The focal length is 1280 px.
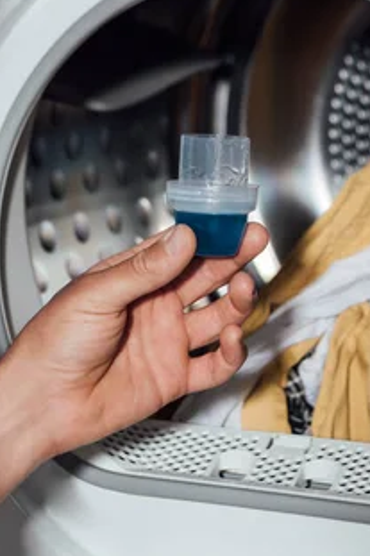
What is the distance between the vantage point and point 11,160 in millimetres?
1091

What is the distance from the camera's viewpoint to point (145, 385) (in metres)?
0.98

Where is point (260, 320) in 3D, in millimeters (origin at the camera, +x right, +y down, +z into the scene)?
(74, 42, 1267)

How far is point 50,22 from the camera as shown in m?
1.05

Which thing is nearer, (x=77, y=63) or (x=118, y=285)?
(x=118, y=285)

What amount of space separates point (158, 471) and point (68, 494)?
77 mm

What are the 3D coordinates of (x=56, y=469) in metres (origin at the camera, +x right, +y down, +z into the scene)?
(-0.11, 0.16, 1.08)

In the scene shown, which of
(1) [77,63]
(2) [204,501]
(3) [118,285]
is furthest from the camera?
(1) [77,63]

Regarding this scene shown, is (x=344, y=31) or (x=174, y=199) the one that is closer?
(x=174, y=199)

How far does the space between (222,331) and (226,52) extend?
1.76 ft

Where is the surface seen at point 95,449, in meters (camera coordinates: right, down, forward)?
(-0.08, 0.15, 1.10)

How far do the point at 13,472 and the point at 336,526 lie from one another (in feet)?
0.85

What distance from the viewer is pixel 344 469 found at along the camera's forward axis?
1070 mm

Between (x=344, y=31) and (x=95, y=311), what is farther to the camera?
(x=344, y=31)

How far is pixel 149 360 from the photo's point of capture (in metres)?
0.98

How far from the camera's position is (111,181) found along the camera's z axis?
1.37 meters

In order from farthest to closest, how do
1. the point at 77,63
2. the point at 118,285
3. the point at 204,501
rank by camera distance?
1. the point at 77,63
2. the point at 204,501
3. the point at 118,285

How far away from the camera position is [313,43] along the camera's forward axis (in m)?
1.38

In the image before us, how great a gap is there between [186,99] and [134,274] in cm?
60

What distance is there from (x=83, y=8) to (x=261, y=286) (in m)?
0.42

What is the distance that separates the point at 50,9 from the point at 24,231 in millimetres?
216

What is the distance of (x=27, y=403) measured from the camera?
0.95 m

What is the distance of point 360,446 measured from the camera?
1.09 metres
